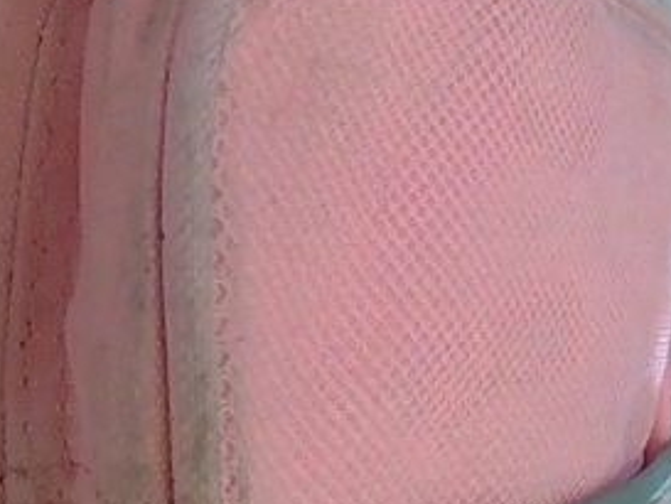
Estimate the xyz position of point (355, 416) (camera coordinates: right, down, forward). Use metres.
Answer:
(0.002, 0.018, 0.110)

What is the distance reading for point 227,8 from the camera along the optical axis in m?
0.090

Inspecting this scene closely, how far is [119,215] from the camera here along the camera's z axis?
0.296 feet

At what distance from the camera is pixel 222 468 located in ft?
0.293

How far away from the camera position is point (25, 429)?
0.109 m

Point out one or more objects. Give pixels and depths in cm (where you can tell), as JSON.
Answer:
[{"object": "mesh pocket", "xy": [446, 259]}, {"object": "pale piping", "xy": [188, 431], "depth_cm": 8.7}]

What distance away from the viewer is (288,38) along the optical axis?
95mm

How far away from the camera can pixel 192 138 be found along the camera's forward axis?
88 mm

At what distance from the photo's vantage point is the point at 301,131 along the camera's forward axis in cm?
9.8

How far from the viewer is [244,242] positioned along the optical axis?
0.093m

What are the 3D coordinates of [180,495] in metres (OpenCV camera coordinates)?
(-0.014, 0.022, 0.087)
